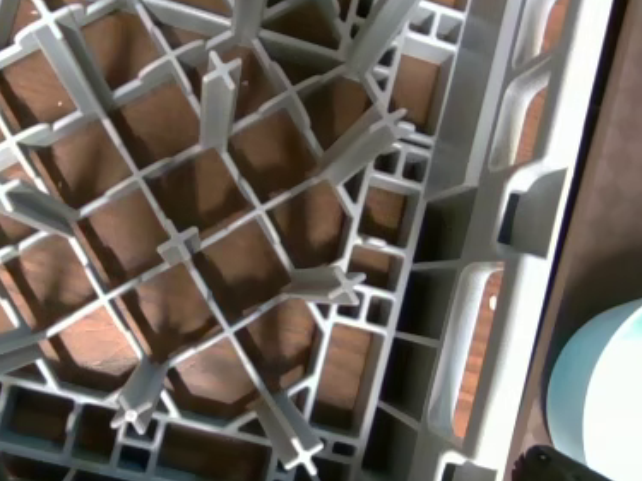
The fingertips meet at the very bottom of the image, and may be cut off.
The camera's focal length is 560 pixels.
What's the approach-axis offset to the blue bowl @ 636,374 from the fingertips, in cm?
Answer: That'd be 10.3 cm.
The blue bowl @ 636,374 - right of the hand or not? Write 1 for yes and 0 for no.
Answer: 1
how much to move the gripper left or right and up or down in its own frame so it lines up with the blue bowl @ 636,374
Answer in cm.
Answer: Shift 14.6 cm to the right and 5.3 cm down.
